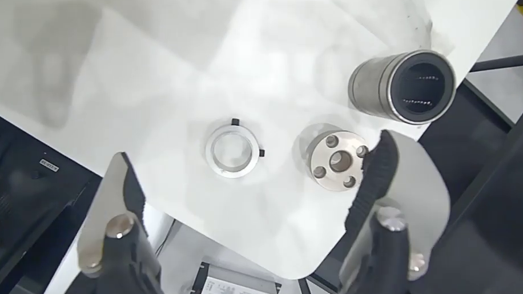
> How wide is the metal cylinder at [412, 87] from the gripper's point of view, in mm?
approximately 49 millimeters
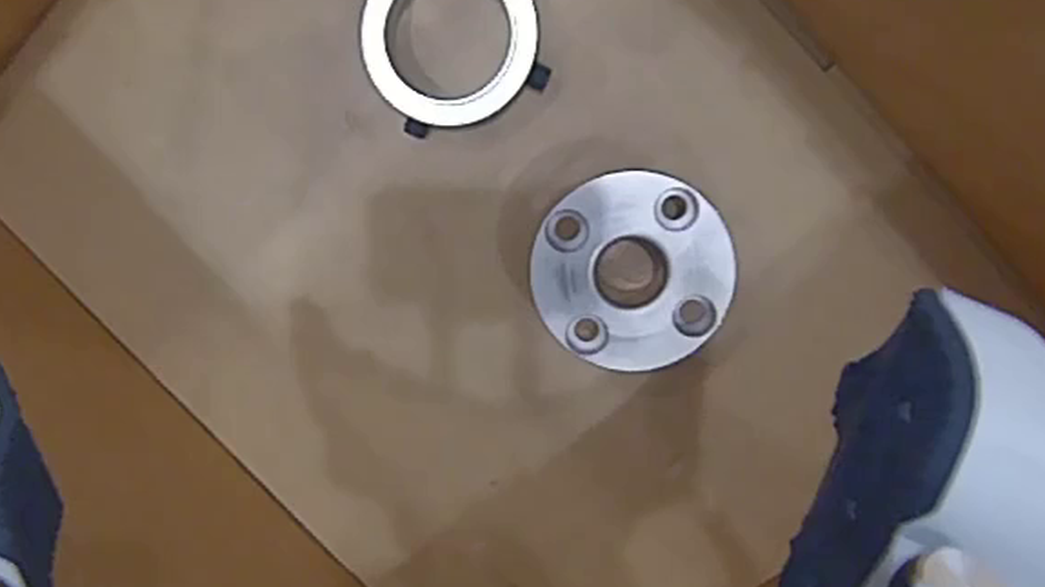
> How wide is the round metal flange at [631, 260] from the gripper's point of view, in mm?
approximately 56 millimeters
